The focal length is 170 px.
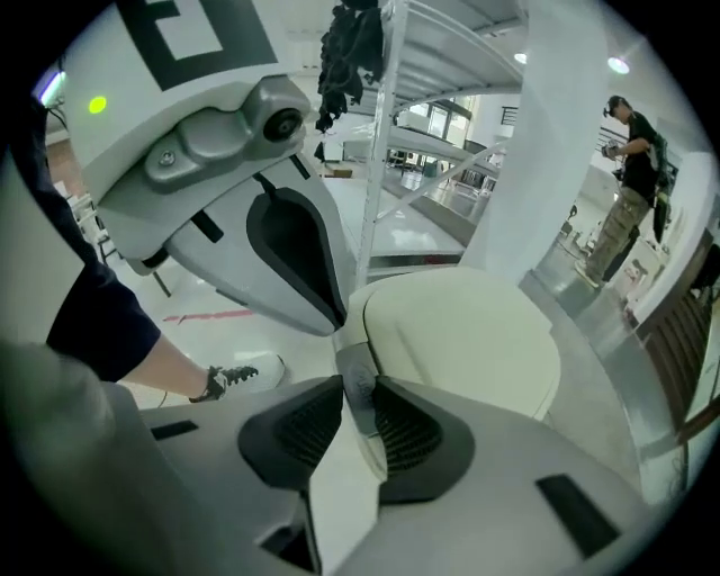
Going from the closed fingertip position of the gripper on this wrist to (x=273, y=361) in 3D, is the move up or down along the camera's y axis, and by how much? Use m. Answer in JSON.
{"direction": "down", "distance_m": 0.187}

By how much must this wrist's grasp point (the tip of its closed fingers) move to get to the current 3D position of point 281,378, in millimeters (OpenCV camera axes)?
(-261, 247, 400)

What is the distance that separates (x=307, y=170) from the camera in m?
0.108

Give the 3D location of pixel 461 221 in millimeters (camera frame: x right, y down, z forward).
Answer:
(578, -397, 840)

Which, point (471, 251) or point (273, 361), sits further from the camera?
point (471, 251)

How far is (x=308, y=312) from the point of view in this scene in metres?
0.116

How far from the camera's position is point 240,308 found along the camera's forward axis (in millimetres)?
710

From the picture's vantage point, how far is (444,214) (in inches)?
37.09

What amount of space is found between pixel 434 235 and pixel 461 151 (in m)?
0.489

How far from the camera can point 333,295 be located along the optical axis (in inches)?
5.06

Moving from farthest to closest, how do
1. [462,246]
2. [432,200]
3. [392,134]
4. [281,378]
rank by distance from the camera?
[432,200], [462,246], [281,378], [392,134]

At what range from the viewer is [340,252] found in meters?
0.131

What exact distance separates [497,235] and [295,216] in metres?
0.698

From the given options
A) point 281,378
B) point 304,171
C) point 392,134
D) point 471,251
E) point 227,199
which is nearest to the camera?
point 227,199

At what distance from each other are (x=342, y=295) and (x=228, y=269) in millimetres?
82

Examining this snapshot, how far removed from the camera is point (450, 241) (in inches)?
33.81

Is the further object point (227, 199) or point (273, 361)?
point (273, 361)

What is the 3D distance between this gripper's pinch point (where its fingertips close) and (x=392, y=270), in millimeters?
659

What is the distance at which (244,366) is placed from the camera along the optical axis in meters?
0.457

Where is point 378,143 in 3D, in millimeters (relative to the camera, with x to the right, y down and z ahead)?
(49, -403, 374)

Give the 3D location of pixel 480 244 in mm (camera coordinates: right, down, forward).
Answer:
(483, -184, 582)

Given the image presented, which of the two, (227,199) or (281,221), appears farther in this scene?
(281,221)

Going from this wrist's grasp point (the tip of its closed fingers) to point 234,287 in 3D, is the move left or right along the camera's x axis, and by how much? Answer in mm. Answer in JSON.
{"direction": "left", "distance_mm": 69}

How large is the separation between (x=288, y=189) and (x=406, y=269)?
70.0 cm

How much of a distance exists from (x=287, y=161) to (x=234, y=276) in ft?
0.287

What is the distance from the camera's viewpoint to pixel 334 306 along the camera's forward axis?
5.11 inches

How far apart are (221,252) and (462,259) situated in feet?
2.701
